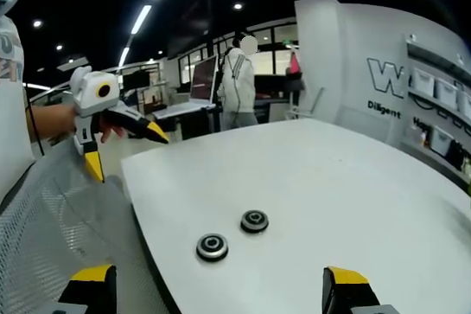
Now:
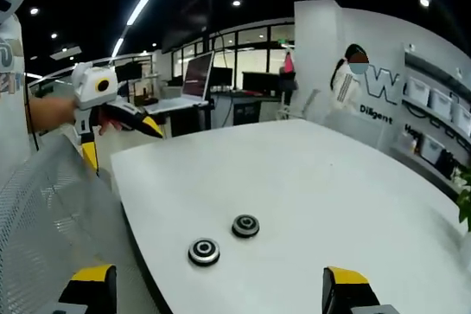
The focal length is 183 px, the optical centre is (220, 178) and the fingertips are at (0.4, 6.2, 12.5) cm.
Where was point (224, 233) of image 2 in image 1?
[232, 228]
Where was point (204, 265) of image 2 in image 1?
[212, 260]
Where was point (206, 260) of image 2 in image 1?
[214, 255]
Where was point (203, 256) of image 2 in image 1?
[211, 251]
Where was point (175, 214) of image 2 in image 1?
[183, 212]
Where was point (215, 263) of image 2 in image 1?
[223, 258]
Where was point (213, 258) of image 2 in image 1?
[221, 253]
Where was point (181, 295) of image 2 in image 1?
[188, 291]
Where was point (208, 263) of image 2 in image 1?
[216, 258]
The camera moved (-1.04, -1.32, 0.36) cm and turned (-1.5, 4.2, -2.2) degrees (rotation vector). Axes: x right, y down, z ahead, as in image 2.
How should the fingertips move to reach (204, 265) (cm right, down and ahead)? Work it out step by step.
Same point in image 1: (212, 260)
Lens distortion: too large to triangulate
Estimated depth ≈ 22.6 cm
Right of the camera ≈ -2.1 cm
Down from the camera ≈ 11.7 cm
Offset = (right, down, depth) − fingertips = (-2.1, 11.7, 22.6) − (0.4, 6.2, 12.5) = (-2.5, 5.5, 10.1) cm
Would the fingertips close on that exact spot? no
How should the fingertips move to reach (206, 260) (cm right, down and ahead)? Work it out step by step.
Same point in image 1: (214, 255)
Lens distortion: too large to triangulate
Estimated depth ≈ 22.3 cm
Right of the camera ≈ -1.8 cm
Down from the camera ≈ 10.8 cm
Offset = (right, down, depth) − fingertips = (-1.8, 10.8, 22.3) − (0.4, 6.2, 12.5) = (-2.2, 4.6, 9.8) cm
Would the fingertips close on that exact spot? no
